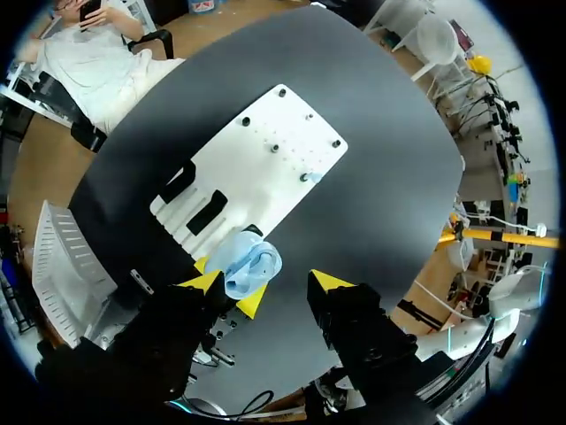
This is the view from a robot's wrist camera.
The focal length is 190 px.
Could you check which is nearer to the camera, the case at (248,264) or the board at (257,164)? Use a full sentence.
Out of the case at (248,264) and the board at (257,164), closest to the camera is the case.
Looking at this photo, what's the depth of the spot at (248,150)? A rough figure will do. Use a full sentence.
The depth of the spot at (248,150) is 264 mm.
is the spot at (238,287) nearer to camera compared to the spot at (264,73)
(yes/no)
yes
